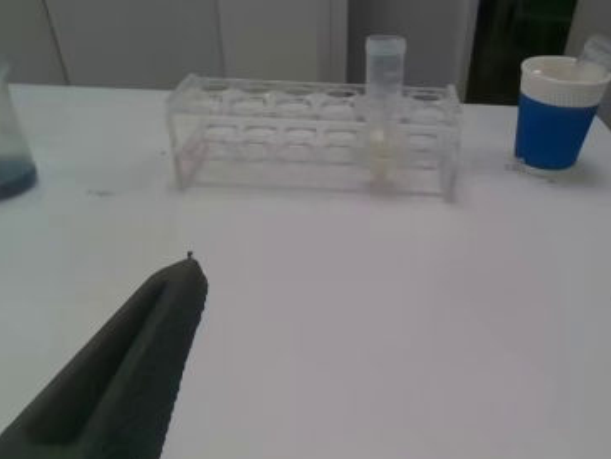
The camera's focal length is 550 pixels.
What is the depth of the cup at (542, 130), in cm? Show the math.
Physical span ≈ 10.7 cm
Opposite edges: (526, 170), (572, 58)
Span in the image = √((572 - 526)² + (170 - 58)²) = 121 px
Depth = focal length × physical span / span in the image = 550 × 10.7 / 121 = 48.6 cm
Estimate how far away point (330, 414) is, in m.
0.282
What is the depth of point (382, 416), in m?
0.284
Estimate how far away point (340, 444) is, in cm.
26.9
